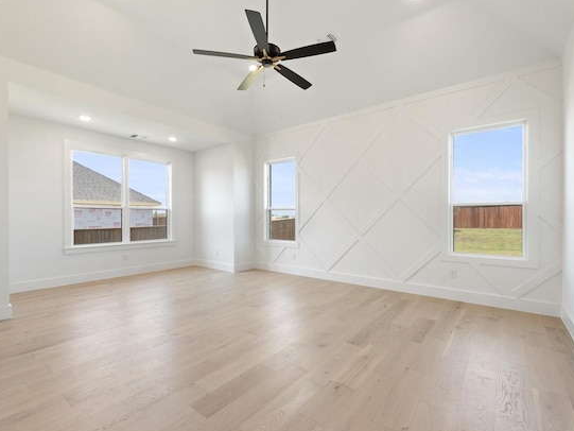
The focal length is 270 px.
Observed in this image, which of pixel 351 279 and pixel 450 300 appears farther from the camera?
pixel 351 279

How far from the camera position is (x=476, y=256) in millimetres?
3549

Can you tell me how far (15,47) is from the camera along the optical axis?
3230mm

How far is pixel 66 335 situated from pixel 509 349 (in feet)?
13.6

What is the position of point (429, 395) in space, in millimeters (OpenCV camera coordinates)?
(933, 1174, 1738)

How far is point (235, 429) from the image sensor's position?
4.91 feet

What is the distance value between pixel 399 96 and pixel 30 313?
573cm

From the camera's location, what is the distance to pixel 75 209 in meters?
5.10

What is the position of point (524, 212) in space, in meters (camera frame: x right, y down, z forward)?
(2.96, -0.03, 3.25)

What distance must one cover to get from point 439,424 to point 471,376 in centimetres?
67

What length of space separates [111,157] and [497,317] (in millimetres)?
6769

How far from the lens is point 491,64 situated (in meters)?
3.31

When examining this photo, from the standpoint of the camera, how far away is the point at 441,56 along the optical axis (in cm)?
342

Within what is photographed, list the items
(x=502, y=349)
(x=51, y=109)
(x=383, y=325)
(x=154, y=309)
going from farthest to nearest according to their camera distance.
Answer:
(x=51, y=109) > (x=154, y=309) > (x=383, y=325) > (x=502, y=349)

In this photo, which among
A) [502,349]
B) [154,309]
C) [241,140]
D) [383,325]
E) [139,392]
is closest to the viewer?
[139,392]

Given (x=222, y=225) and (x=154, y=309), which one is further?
(x=222, y=225)

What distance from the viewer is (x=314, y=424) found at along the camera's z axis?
60.0 inches

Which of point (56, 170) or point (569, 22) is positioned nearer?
point (569, 22)

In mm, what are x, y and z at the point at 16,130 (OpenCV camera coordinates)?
(-4171, -1322, 4427)

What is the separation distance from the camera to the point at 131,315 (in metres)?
3.31

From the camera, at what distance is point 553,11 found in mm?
2478

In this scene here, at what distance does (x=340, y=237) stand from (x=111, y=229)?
446 cm

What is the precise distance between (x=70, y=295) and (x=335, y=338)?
398cm
